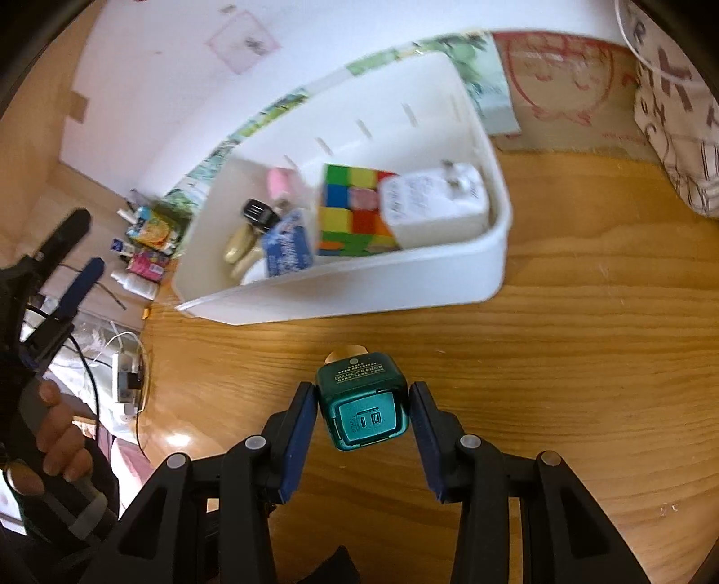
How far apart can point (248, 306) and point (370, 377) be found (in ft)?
0.472

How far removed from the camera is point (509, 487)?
63mm

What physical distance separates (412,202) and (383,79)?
205mm

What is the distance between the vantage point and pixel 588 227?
0.149 metres

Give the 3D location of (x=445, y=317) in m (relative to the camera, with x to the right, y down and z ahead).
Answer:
(0.057, 0.001, 0.189)

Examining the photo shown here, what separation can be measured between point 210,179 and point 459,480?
558mm

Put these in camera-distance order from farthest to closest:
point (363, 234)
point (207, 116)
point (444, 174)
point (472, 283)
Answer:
point (207, 116)
point (363, 234)
point (472, 283)
point (444, 174)

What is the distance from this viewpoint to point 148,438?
0.387m

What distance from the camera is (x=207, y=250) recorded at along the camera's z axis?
0.287 m

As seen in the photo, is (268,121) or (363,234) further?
(268,121)

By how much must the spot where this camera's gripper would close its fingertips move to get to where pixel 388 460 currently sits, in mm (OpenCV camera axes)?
(16, 65, 48)

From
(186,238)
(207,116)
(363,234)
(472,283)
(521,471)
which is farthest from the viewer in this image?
(186,238)

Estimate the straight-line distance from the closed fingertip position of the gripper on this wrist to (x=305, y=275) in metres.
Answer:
0.069

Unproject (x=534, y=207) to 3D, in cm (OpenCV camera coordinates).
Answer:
(13.4, -8.6, 17.6)

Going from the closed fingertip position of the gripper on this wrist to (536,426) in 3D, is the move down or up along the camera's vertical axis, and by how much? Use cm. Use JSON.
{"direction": "down", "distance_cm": 3.1}

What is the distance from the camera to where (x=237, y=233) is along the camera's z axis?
289 millimetres

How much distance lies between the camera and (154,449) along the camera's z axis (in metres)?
0.360

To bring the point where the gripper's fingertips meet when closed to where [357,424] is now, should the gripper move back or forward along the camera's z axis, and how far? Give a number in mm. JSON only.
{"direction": "back", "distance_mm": 20}

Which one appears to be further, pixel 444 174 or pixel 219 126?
pixel 219 126

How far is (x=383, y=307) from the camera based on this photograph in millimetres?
199

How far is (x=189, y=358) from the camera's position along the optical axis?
35.4 cm

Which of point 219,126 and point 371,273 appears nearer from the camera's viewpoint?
point 371,273

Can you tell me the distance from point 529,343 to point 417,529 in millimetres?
148

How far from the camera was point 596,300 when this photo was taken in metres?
0.137

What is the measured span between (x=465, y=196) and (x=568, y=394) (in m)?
0.132

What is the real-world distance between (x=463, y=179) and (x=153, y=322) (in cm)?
65.9

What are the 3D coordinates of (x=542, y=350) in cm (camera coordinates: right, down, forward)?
(11.4, 2.1, 14.9)
